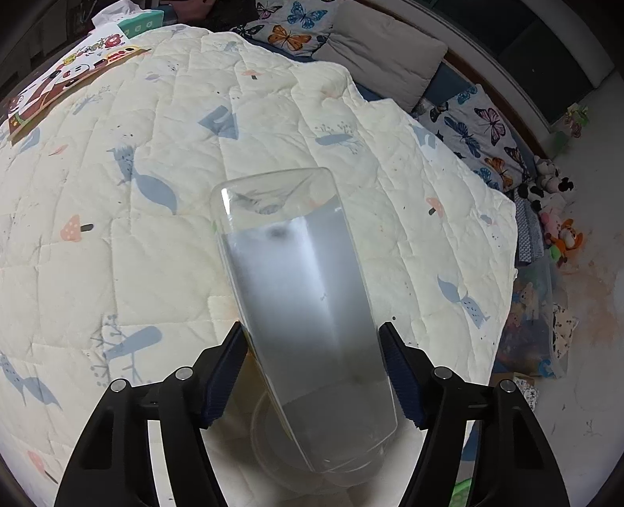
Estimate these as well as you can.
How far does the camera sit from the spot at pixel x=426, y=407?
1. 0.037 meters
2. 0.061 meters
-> 2.
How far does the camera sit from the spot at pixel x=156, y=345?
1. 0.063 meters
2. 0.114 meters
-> 2.
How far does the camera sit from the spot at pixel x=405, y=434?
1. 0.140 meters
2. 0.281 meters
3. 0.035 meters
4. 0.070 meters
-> 1.
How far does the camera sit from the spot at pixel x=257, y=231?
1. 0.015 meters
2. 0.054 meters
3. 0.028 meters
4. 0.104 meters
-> 4.
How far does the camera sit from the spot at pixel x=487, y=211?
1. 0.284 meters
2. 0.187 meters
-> 1.
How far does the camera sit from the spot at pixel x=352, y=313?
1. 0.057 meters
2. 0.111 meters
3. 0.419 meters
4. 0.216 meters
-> 2.
